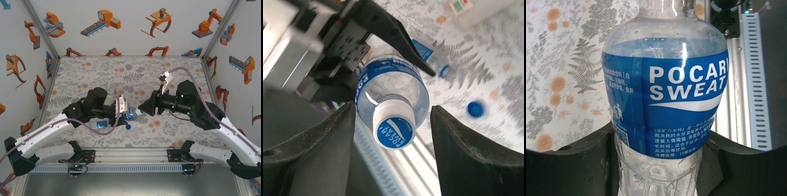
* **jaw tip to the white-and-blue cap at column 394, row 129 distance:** 2 cm
